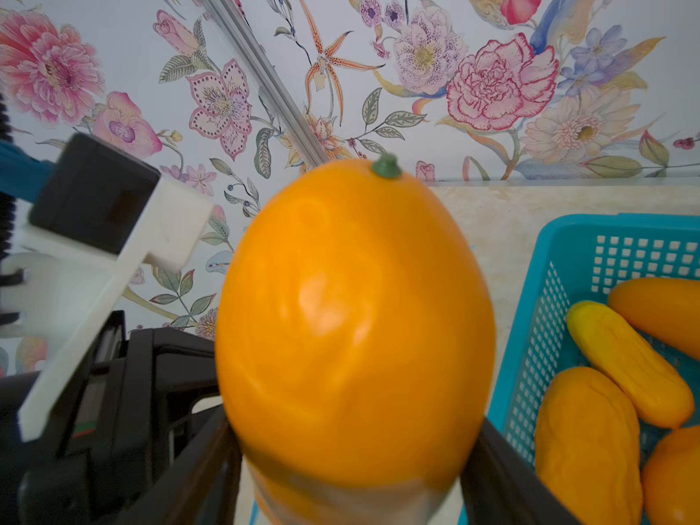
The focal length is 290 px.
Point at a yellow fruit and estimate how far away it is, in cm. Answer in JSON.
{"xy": [612, 345], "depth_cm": 27.8}
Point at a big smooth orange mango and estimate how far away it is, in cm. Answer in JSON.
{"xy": [355, 337], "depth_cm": 5.7}
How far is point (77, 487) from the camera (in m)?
0.082
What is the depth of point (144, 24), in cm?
48.4
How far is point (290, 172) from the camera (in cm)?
73.1
